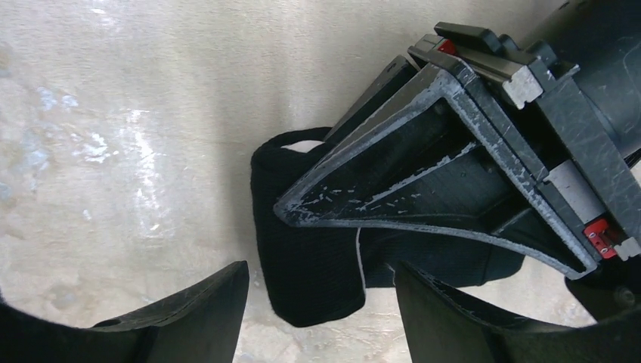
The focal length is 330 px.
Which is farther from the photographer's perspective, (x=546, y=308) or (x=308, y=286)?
(x=546, y=308)

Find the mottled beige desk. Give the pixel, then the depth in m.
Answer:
(151, 113), 0.145 m

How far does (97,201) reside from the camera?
0.15m

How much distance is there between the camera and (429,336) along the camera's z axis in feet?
0.32

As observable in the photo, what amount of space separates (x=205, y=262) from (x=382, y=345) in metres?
0.12

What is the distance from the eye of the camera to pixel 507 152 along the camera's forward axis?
98 mm

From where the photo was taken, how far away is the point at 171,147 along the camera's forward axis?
15.0 cm

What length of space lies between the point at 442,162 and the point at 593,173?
0.142ft

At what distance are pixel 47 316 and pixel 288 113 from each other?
0.15 m

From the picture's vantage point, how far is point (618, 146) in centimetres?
10.3

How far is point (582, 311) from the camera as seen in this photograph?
23.8cm

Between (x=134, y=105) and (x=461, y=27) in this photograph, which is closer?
(x=461, y=27)

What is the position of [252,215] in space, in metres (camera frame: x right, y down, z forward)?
(-0.038, 0.015, 0.166)

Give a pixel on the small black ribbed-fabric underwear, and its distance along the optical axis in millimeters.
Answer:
(310,265), 145 millimeters

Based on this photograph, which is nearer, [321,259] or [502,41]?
[502,41]

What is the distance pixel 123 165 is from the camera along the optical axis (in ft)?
0.48

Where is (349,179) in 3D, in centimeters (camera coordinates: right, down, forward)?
(0.9, -0.2, 12.2)

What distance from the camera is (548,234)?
12.1 centimetres

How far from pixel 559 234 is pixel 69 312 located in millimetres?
218
